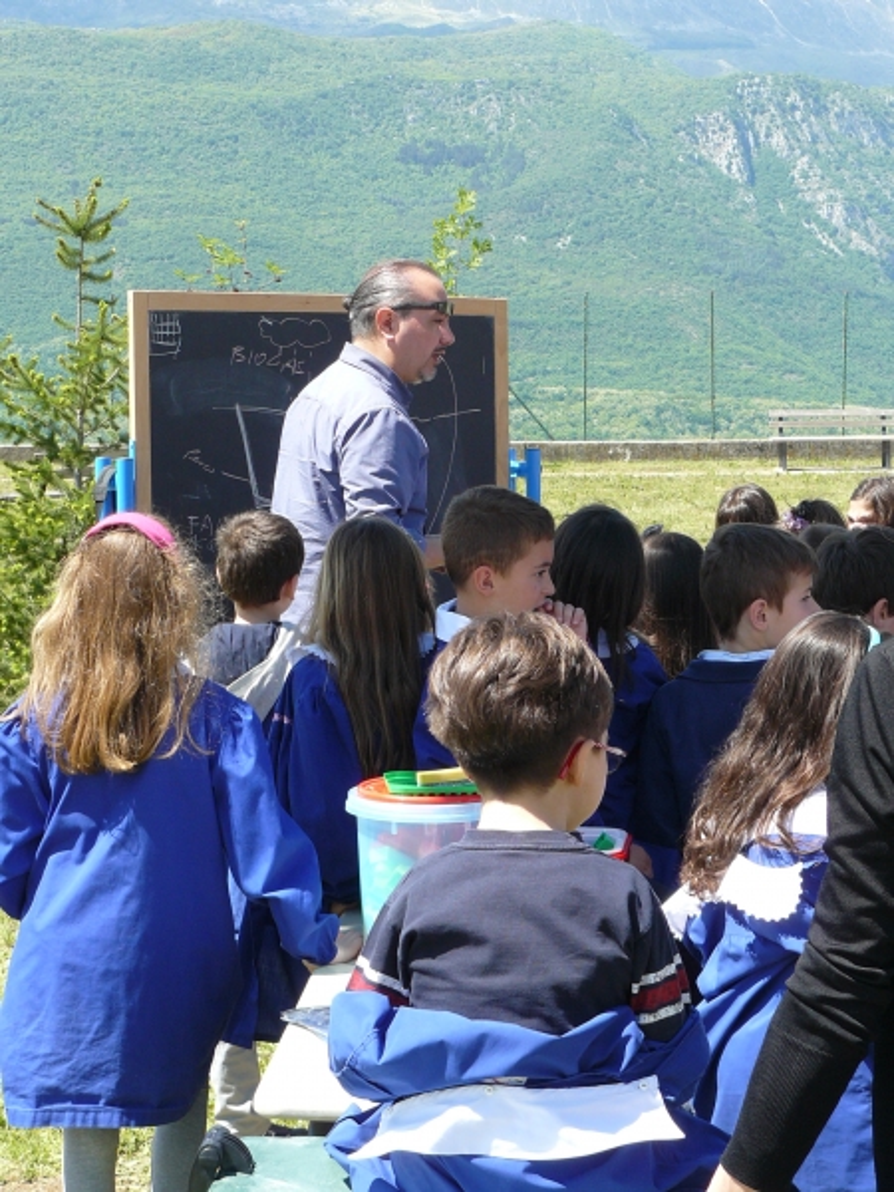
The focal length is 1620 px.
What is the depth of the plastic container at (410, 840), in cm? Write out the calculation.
Edges: (368, 779), (368, 934)
Real size ~ 26.9 cm
Apparent size = 934 - 779 = 155 px
Distance = focal length * real size / apparent size = 1620 * 26.9 / 155 = 281.1 cm
